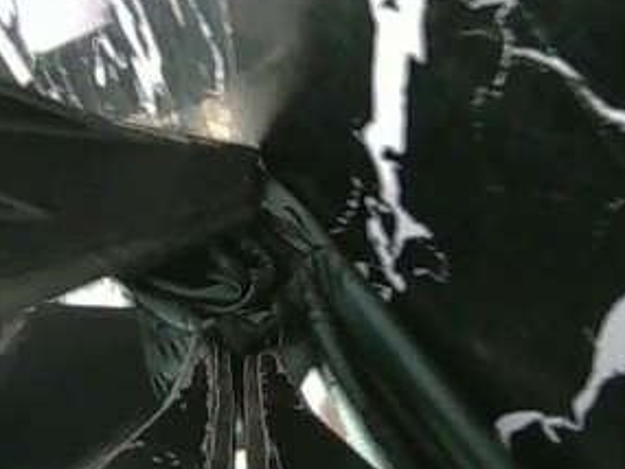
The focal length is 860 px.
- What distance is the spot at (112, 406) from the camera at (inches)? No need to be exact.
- That's 6 in.
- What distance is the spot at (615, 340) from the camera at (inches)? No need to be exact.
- That's 3 in.
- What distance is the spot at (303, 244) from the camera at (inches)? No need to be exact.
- That's 6 in.
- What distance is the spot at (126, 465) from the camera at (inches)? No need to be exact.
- That's 3 in.
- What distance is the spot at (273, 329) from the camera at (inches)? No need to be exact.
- That's 6 in.
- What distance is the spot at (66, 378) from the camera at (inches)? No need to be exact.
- That's 7 in.
